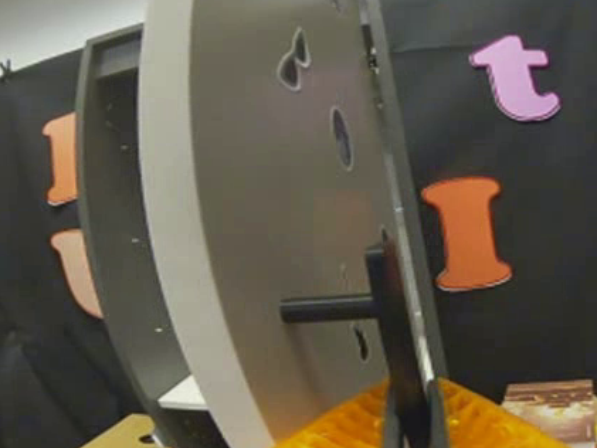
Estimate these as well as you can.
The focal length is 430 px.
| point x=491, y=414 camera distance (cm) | 10.2 |
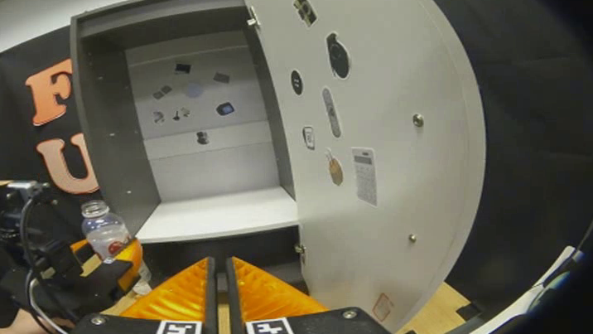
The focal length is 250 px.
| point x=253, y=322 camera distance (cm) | 6.9 |
